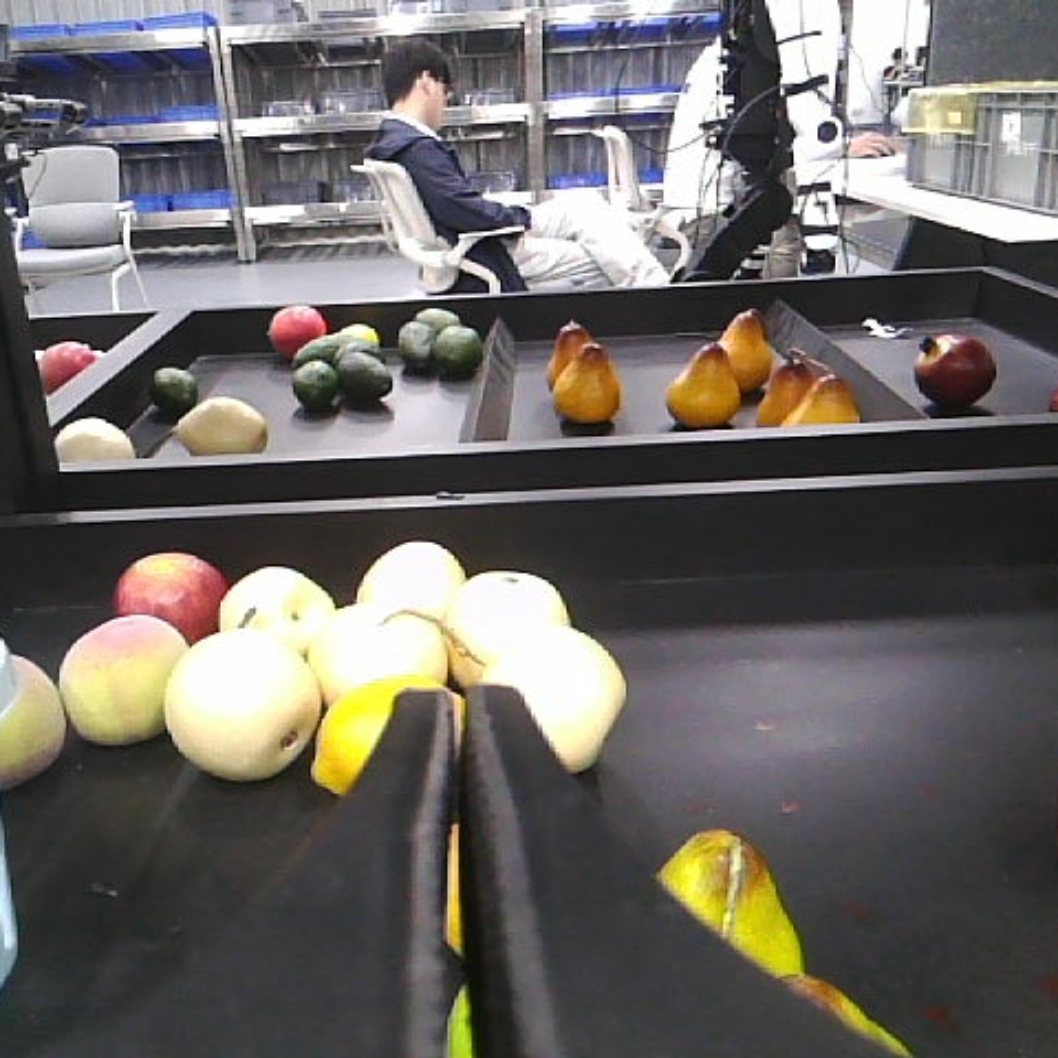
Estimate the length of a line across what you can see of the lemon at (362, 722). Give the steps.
True size ≈ 7.3 cm
Opposite edges: (313, 776), (408, 674)
Size in pixels = √((408 - 313)² + (776 - 674)²) = 139 px
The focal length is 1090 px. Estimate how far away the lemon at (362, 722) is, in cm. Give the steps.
Depth = focal length · true size / size in pixels = 1090 · 7.3 / 139 = 57.2 cm
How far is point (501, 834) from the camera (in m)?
0.087
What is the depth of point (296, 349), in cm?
151.4
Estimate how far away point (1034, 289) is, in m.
1.380
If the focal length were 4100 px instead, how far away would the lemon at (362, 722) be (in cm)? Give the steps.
Depth = focal length · true size / size in pixels = 4100 · 7.3 / 139 = 215.3 cm
